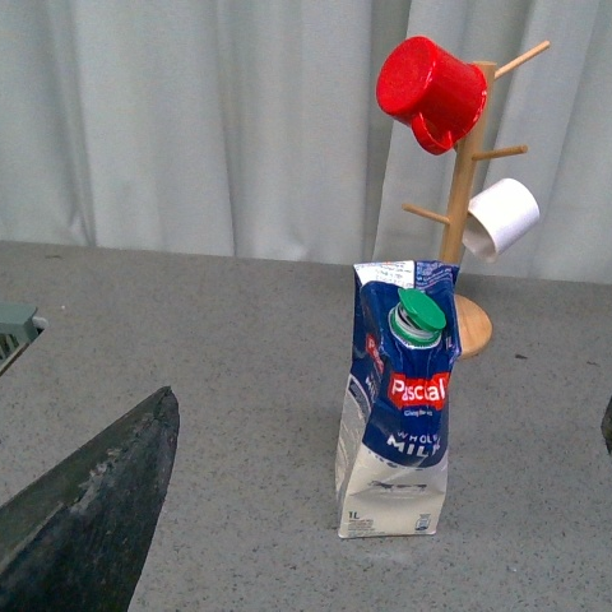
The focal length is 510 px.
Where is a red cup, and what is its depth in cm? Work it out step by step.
Position in the image: (435, 92)
Opposite edges: (391, 52), (471, 126)
Apparent size = sqrt((471 - 391)^2 + (126 - 52)^2) = 109 px
Real size ≈ 9.1 cm
Depth = focal length * real size / apparent size = 510 * 9.1 / 109 = 42.6 cm
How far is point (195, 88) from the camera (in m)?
0.608
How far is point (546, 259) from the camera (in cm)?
71.3
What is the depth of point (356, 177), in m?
0.656
